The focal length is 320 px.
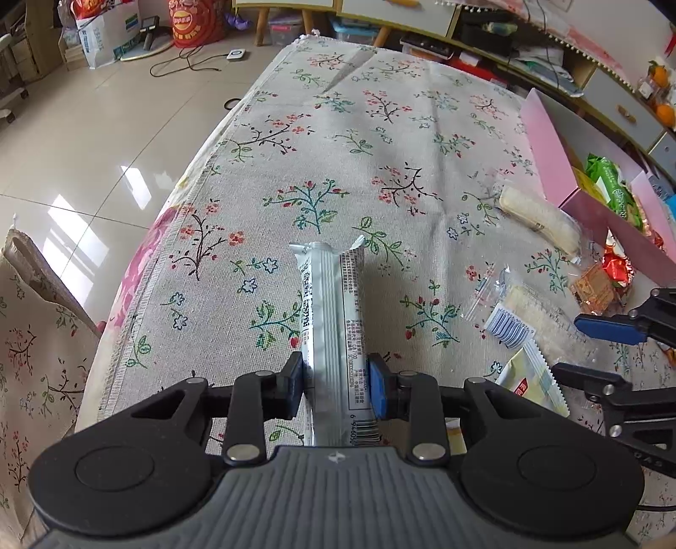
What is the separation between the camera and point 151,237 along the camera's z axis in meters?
0.20

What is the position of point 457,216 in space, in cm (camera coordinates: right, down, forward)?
(9.2, -5.4, 22.2)

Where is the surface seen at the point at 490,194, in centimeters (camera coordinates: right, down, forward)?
(13.4, -8.1, 24.0)

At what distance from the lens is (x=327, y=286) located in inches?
5.91

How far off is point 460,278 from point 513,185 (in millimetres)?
112

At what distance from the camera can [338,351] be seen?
13.8cm

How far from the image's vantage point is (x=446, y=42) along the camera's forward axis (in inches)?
31.58

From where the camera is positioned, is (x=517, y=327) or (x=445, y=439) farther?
(x=517, y=327)

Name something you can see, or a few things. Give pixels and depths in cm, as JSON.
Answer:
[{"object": "long silver snack bar", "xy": [332, 320], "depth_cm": 14.4}]

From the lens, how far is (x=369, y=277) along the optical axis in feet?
0.64

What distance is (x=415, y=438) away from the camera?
2.55 inches

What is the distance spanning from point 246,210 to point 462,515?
0.20 m

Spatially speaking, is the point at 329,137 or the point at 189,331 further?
the point at 329,137

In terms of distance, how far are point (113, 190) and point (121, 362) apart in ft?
2.17

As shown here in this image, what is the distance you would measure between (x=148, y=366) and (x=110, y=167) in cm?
76.2

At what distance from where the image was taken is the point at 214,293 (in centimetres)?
17.7

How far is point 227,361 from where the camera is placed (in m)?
0.16

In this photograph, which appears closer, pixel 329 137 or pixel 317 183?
pixel 317 183
